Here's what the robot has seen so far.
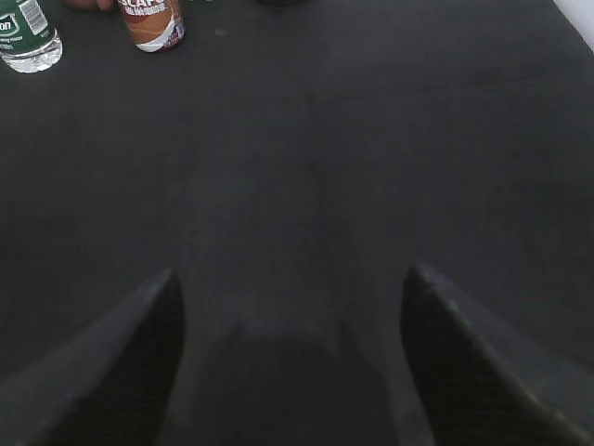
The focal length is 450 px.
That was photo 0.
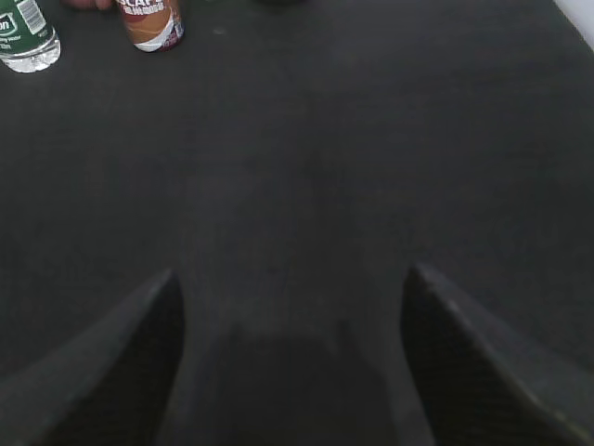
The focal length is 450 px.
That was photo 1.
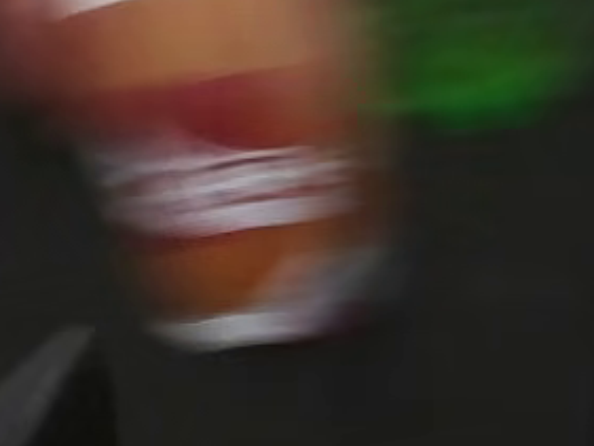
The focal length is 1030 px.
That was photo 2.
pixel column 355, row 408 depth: 29 cm
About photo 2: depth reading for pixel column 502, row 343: 30 cm
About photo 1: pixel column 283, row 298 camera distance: 27 cm
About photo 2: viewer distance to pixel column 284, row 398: 30 cm
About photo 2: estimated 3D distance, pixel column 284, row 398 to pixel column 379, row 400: 3 cm
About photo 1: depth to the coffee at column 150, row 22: 38 cm
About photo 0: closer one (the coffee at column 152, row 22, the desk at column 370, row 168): the desk
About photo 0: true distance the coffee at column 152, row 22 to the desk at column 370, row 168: 22 cm
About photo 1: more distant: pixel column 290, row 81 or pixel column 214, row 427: pixel column 290, row 81
